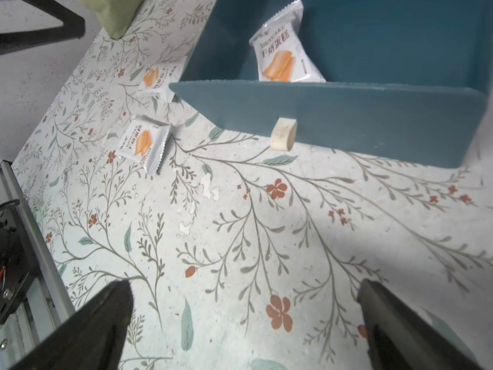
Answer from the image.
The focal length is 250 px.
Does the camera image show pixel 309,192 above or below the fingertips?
Pixel 309,192 appears above the fingertips in the camera image.

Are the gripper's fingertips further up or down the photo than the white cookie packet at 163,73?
The gripper's fingertips are further down in the photo.

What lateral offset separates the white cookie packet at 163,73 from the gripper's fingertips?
About 0.105 m to the left.

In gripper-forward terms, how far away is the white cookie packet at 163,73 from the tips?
0.263 m along the approach axis.

